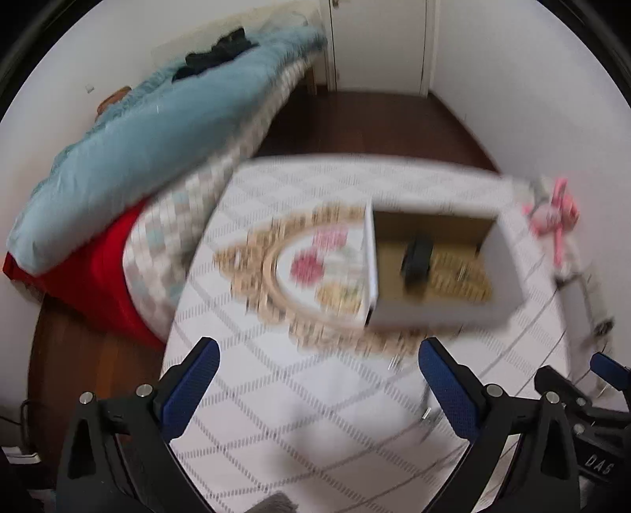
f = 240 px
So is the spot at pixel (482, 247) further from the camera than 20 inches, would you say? no
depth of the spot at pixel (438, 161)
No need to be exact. about 43 inches
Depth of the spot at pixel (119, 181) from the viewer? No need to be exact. about 11 inches
